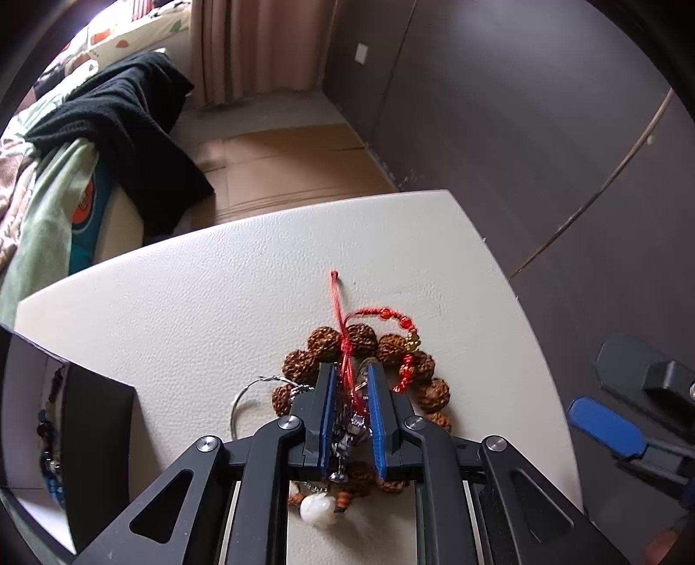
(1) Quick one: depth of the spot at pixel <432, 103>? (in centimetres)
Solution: approx. 55.8 centimetres
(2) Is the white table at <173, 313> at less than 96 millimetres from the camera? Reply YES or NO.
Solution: NO
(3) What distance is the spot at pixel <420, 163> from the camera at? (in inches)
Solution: approx. 27.7 inches
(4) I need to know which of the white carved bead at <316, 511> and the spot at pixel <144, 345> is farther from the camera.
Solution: the spot at pixel <144, 345>
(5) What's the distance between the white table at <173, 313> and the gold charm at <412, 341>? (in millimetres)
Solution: approx. 136 millimetres
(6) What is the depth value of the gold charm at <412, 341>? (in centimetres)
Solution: approx. 13.3 centimetres
